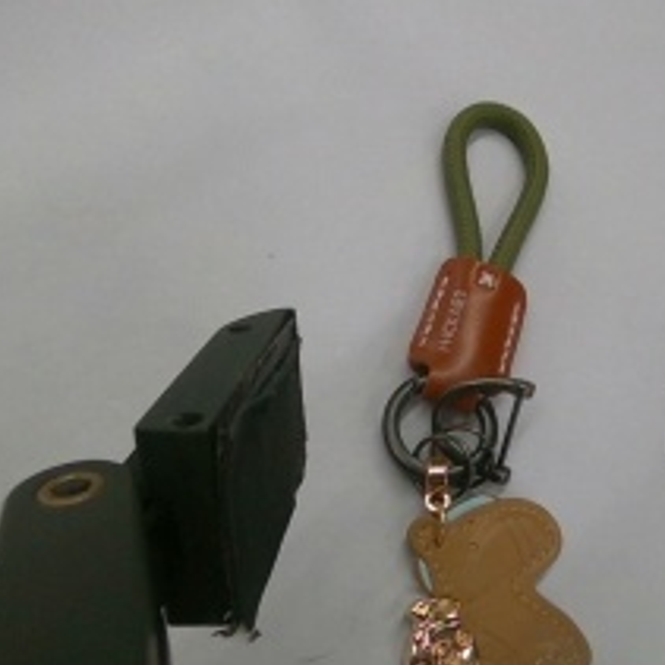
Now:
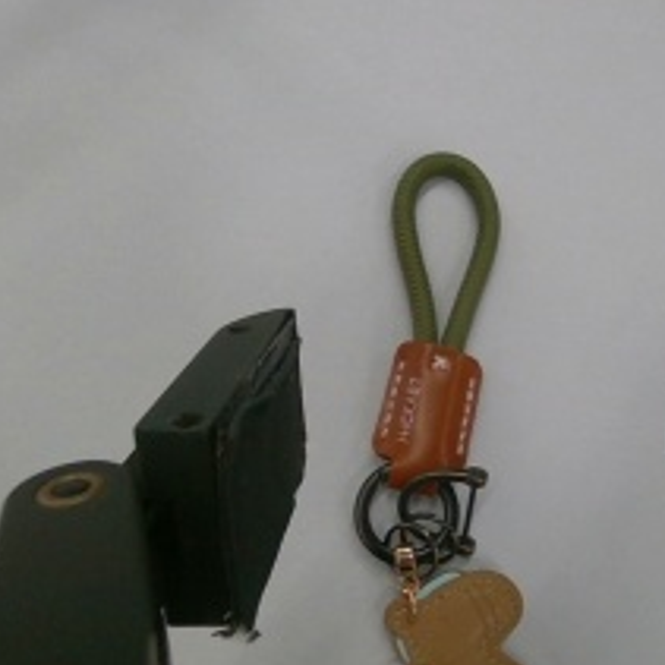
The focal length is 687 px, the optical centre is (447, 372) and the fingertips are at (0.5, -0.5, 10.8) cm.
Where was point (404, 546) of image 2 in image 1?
[435, 463]
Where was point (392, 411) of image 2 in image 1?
[432, 322]
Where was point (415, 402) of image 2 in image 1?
[458, 314]
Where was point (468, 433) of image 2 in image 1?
[510, 354]
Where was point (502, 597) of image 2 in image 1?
[539, 529]
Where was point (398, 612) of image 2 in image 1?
[423, 531]
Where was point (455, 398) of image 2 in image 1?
[500, 317]
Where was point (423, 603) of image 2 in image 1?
[452, 525]
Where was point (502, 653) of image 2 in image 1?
[537, 593]
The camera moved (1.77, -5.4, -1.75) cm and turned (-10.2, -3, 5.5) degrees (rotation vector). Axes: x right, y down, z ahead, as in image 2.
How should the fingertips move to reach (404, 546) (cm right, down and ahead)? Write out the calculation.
In image 1: (435, 463)
Lens distortion: small
With the camera's turn undone = (435, 463) rotated by (10.2, 3, -5.5) degrees = (474, 339)
Shift in y = 339 − 546 = -207 px
Pixels from centre = 339 − 372 = -33 px
Depth = (focal length × move down − pixels from centre × move ahead) ÷ shift = (687 × (-5.4) − (-33) × (-1.75)) ÷ (-207) = (-3709.8 − 57.75) ÷ (-207) = -3767.55 ÷ (-207) = 18.2 cm
Right of the camera = (x − centre x) × depth ÷ focal length = (404 − 447) × 18.2 ÷ 687 = -1.1 cm
Down from the camera = (y − centre y) × depth ÷ focal length = (546 − 372) × 18.2 ÷ 687 = 4.6 cm
Offset = (right, down, depth) − fingertips = (-1.1, 4.6, 18.2) − (0.5, -0.5, 10.8) = (-1.6, 5.1, 7.4) cm
Between the fingers? no
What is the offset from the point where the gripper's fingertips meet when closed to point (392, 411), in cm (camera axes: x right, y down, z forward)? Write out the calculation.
In image 1: (432, 322)
Lens distortion: small
With the camera's turn undone = (432, 322) rotated by (10.2, 3, -5.5) degrees = (457, 196)
Shift in y = 196 − 411 = -215 px
Pixels from centre = 196 − 372 = -176 px
Depth = (focal length × move down − pixels from centre × move ahead) ÷ shift = (687 × (-5.4) − (-176) × (-1.75)) ÷ (-215) = (-3709.8 − 308) ÷ (-215) = -4017.8 ÷ (-215) = 18.7 cm
Right of the camera = (x − centre x) × depth ÷ focal length = (392 − 447) × 18.7 ÷ 687 = -1.5 cm
Down from the camera = (y − centre y) × depth ÷ focal length = (411 − 372) × 18.7 ÷ 687 = 1.1 cm
Offset = (right, down, depth) − fingertips = (-1.5, 1.1, 18.7) − (0.5, -0.5, 10.8) = (-2.0, 1.6, 7.9) cm
Between the fingers? no
